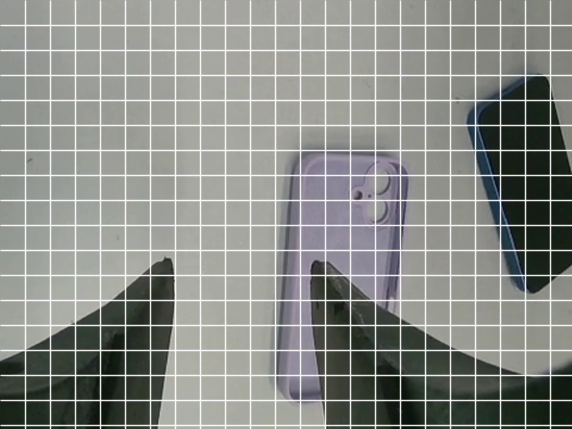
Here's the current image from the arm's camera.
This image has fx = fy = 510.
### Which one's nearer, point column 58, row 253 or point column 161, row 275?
point column 161, row 275

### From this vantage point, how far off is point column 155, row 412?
about 11.7 cm

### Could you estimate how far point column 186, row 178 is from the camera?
about 25.9 cm

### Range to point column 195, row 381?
about 28.2 cm

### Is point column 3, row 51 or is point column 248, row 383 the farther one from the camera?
point column 248, row 383

